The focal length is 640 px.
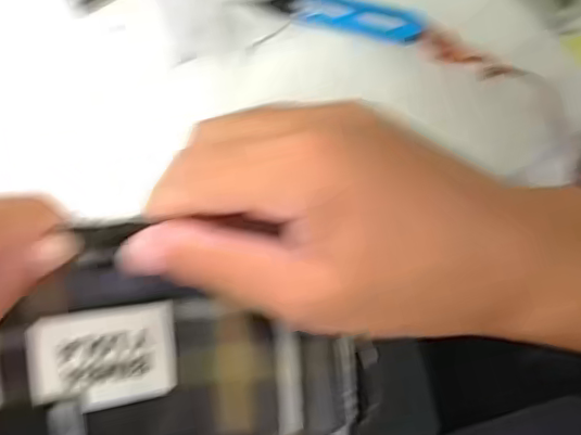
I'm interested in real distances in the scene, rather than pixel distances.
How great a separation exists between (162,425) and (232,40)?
210 mm

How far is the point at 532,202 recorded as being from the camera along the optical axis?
21.2 cm

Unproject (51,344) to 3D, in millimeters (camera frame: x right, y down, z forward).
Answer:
(-84, 45, 220)

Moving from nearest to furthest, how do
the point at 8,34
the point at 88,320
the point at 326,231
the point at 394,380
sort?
1. the point at 326,231
2. the point at 88,320
3. the point at 8,34
4. the point at 394,380

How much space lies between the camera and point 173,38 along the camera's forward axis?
1.160 ft

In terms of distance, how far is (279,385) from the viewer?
24.8cm

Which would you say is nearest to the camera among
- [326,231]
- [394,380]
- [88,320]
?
[326,231]

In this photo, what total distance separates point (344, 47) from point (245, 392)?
0.197m

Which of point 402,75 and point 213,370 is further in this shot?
point 402,75

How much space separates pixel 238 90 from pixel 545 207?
0.184 metres

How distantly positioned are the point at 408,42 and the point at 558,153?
104 millimetres

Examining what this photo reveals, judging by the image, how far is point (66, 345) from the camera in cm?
22.3

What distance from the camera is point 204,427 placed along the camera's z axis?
0.252 m

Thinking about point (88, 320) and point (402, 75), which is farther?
point (402, 75)

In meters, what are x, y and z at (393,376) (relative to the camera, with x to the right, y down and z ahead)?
(0.085, 0.132, 0.538)

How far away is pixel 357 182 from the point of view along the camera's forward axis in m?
0.189

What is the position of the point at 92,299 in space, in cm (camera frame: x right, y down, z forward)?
(-7.1, 3.0, 22.7)

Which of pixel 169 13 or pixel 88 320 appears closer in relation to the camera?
pixel 88 320

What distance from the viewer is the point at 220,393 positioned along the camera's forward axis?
0.249m

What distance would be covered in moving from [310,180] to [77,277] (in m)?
0.092

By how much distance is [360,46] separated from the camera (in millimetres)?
351

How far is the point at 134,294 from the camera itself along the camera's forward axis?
23.3 centimetres

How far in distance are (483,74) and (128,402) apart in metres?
0.247
